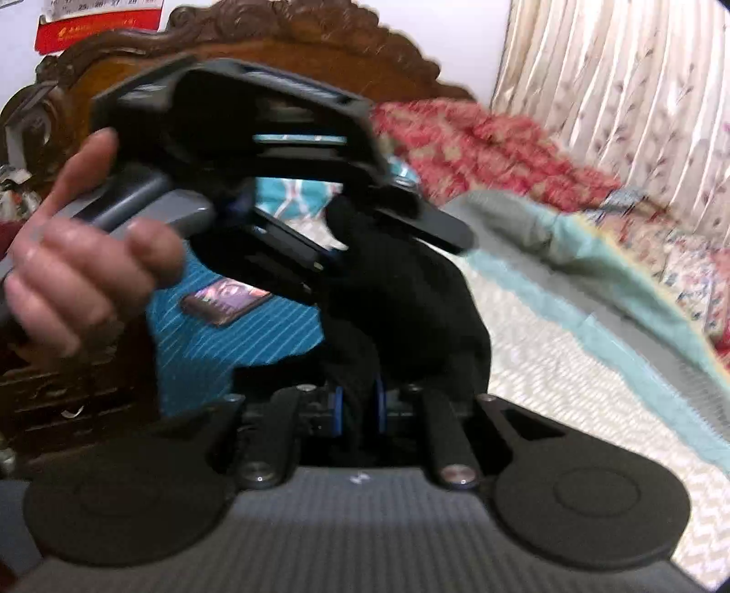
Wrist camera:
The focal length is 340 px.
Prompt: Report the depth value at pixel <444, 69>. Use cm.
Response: 108.7 cm

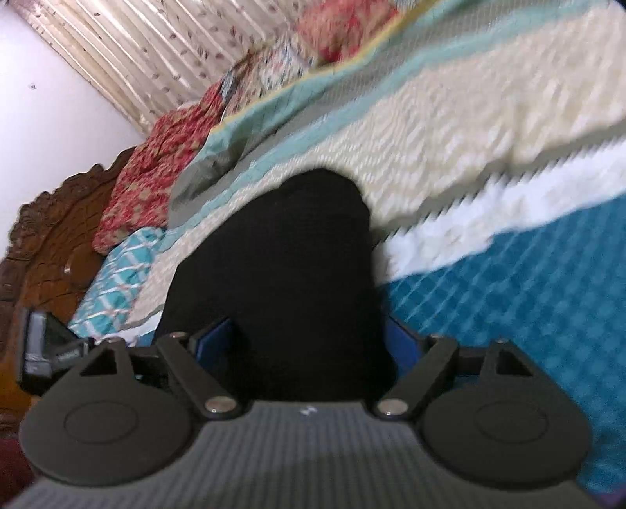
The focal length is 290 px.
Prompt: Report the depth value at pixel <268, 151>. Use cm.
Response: 62.2 cm

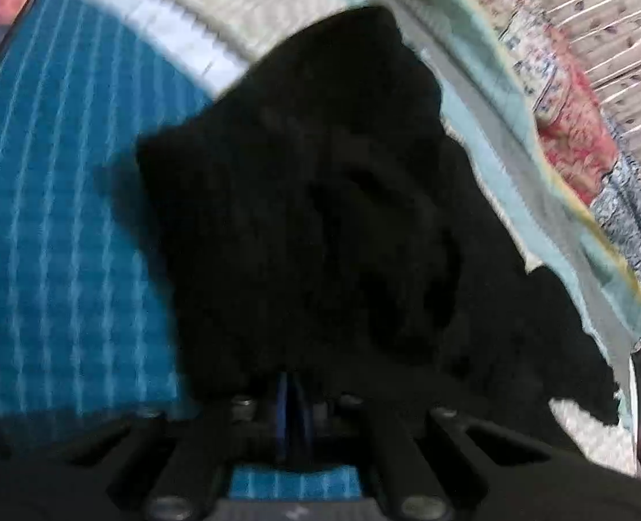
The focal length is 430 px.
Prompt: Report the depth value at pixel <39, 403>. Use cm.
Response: 11.6 cm

